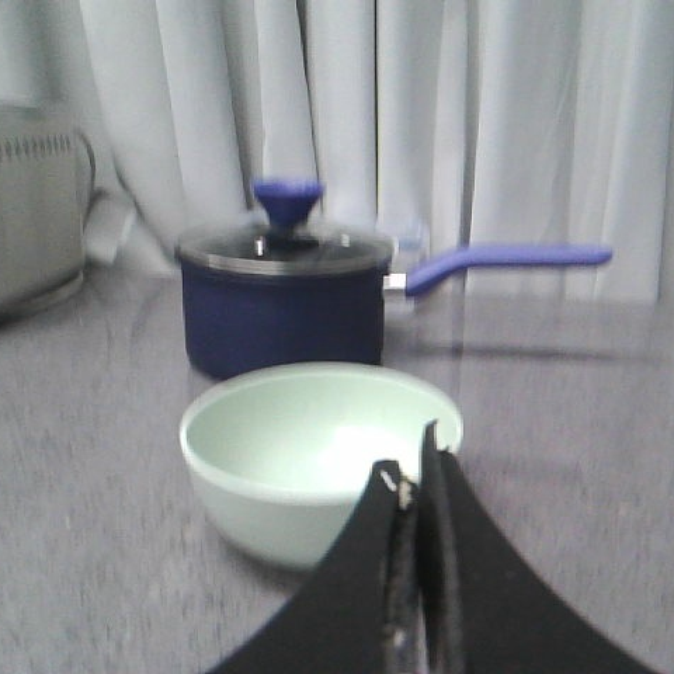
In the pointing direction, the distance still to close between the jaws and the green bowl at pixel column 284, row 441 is 0.242 m.
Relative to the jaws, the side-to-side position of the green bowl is 0.071 m left.
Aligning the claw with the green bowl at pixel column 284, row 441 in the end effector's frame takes 0.071 m left and 0.129 m down.
